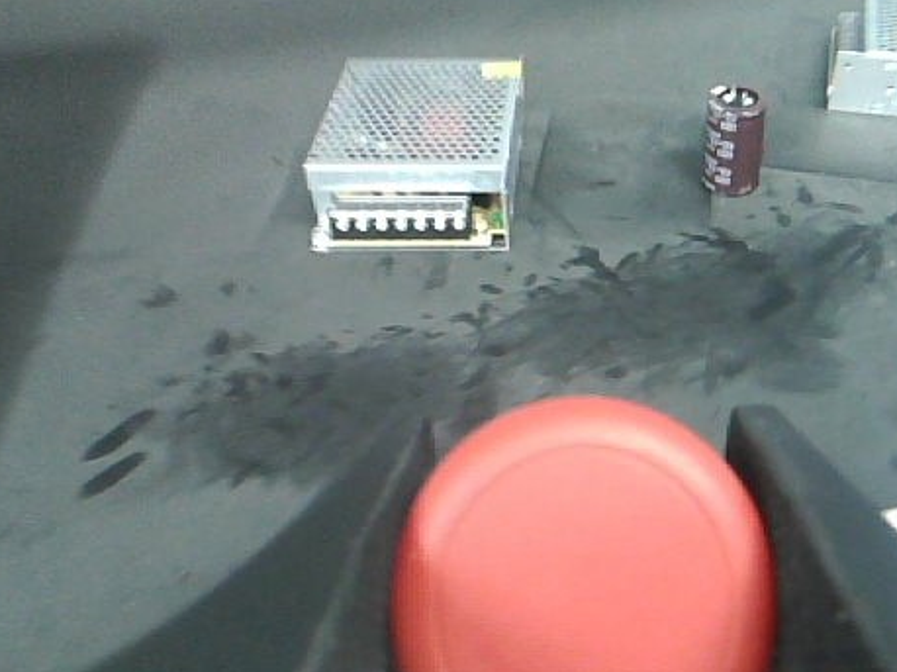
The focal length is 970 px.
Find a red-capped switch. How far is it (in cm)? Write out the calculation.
Location: (582, 573)
Edges: (394, 571), (772, 571)
Size in the image = 772 − 394 = 378 px
Real size ≈ 3.5 cm
Depth = focal length × real size / size in the image = 970 × 3.5 / 378 = 9.0 cm
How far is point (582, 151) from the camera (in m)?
0.544
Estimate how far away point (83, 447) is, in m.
0.383
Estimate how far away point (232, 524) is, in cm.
35.3
